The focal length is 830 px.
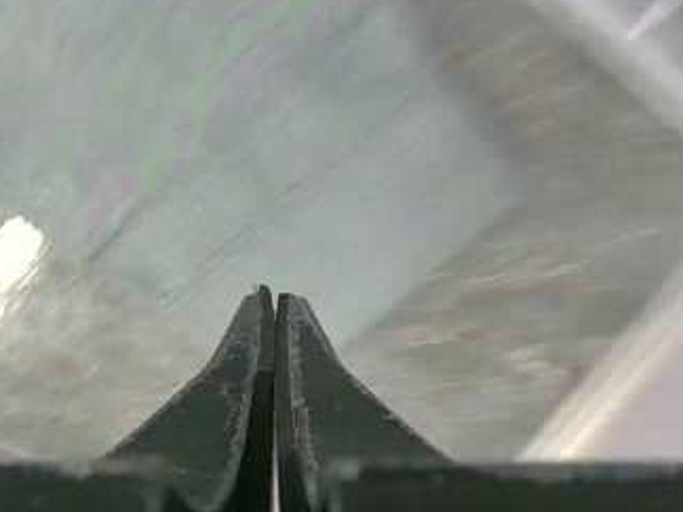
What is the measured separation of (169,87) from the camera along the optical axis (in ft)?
0.753

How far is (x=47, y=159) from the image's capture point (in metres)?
0.229

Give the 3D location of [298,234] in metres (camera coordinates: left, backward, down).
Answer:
(0.013, -0.251, -0.007)

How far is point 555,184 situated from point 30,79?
6.36 inches

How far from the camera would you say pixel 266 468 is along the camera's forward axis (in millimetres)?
85

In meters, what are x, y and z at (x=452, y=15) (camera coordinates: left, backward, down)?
(-0.032, -0.238, -0.070)

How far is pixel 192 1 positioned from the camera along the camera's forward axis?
22.3 centimetres

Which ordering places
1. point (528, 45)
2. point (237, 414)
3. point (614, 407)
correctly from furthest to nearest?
point (614, 407), point (528, 45), point (237, 414)

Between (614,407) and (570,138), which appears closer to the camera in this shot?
(570,138)

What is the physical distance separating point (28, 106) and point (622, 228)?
0.619ft

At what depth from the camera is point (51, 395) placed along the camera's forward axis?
0.258m

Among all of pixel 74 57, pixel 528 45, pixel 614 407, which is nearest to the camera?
pixel 74 57

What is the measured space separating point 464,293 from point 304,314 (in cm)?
13.9

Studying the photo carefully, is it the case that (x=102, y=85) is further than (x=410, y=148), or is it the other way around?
(x=410, y=148)

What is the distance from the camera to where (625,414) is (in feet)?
0.998

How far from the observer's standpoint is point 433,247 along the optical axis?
0.264 meters

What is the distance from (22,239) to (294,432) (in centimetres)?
17.4

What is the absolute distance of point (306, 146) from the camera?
0.244 meters

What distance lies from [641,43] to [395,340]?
12.0cm

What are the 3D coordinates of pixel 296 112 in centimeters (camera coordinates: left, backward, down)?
(1.4, -24.0, -4.2)

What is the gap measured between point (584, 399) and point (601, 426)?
0.048ft

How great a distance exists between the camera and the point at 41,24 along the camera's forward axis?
217mm
